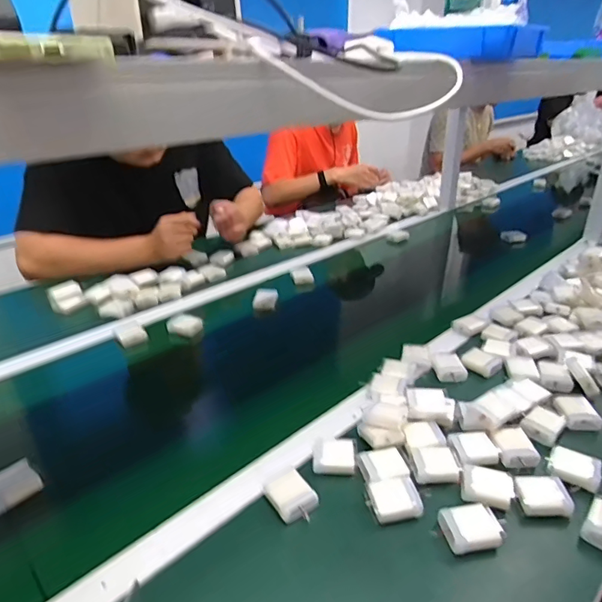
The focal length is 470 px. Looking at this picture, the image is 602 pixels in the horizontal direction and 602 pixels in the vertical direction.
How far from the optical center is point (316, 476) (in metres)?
0.516

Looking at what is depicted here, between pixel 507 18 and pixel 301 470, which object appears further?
pixel 507 18

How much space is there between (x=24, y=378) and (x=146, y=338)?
5.083 feet

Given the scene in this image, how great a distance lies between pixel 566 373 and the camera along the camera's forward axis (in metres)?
0.656

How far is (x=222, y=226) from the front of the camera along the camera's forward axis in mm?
1079

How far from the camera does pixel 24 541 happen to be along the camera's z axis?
7.540ft

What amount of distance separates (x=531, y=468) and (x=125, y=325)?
652 mm

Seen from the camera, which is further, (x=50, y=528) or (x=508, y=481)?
(x=50, y=528)

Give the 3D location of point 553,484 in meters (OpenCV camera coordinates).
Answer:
(0.267, 0.194, 0.487)

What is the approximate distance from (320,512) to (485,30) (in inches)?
23.34

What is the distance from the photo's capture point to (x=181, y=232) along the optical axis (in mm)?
1026

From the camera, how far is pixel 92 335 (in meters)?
0.805

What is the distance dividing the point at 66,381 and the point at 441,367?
189.7 cm

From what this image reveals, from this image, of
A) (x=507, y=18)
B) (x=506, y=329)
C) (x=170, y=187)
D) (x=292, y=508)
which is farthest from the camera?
(x=170, y=187)

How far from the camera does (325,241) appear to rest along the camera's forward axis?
1217mm

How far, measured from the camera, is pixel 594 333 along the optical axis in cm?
76.0

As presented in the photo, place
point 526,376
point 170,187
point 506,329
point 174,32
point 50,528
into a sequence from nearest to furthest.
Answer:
point 174,32, point 526,376, point 506,329, point 170,187, point 50,528

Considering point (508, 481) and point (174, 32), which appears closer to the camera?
point (174, 32)

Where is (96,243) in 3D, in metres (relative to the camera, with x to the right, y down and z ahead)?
(-0.445, -0.125, 1.049)

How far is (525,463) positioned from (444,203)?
1063 mm

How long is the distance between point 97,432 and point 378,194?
168.1cm

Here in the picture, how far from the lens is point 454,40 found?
61.7 cm

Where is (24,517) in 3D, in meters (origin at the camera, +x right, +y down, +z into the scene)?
(-1.269, 0.995, 2.193)
